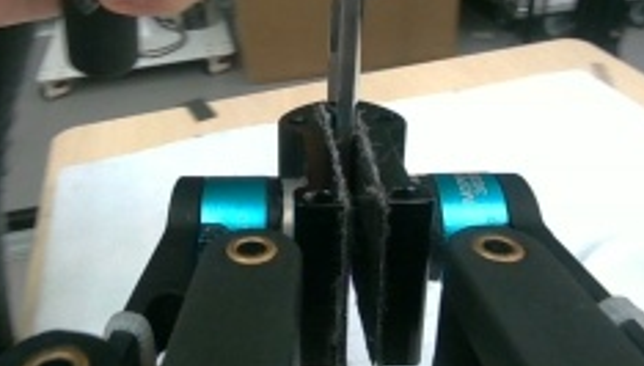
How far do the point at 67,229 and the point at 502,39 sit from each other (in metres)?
2.024

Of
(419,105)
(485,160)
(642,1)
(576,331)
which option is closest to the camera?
(576,331)

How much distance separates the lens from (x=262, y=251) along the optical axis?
72 mm

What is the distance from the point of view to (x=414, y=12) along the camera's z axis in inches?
79.75

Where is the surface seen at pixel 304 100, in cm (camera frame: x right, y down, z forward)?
(-1.9, -8.4, 60.0)

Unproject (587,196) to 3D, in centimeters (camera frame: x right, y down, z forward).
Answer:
(18.9, 0.9, 44.5)

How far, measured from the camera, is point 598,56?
663 millimetres

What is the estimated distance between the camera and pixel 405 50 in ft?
6.882

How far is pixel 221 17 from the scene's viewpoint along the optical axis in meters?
2.427

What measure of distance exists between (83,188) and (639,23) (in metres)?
2.516

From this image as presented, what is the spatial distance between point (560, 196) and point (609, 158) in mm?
70

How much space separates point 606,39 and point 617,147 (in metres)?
1.112

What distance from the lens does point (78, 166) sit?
505 millimetres

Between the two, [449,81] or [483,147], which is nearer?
[483,147]

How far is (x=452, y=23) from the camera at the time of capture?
6.892 ft

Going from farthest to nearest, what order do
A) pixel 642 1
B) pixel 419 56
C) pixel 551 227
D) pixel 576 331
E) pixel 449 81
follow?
pixel 642 1
pixel 419 56
pixel 449 81
pixel 551 227
pixel 576 331

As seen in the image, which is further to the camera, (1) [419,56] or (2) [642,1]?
(2) [642,1]

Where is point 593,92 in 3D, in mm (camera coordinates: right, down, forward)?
(252, -86, 572)

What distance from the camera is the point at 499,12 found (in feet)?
7.480

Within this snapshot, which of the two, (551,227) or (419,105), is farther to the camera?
(419,105)

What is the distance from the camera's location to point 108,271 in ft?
1.305

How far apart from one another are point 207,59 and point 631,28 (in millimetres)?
1654

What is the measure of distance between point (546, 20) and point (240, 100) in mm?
1609
